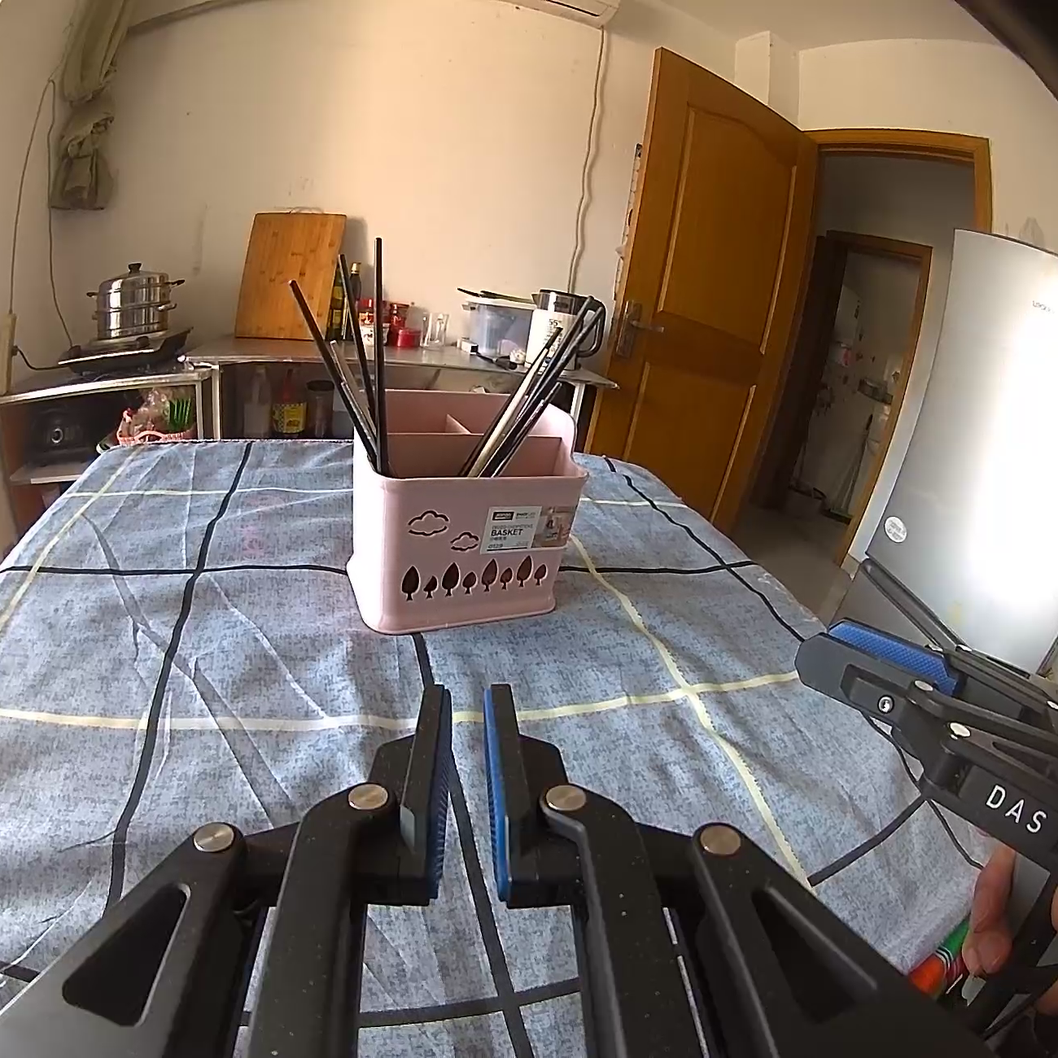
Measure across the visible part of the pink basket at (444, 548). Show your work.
Physical span ≈ 17.5 cm
Opposite edges: (461, 624), (474, 393)
Apparent span = sqrt((474 - 461)^2 + (624 - 393)^2) = 231 px
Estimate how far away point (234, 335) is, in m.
1.37
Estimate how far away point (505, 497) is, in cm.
31.3
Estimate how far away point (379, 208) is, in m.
1.32
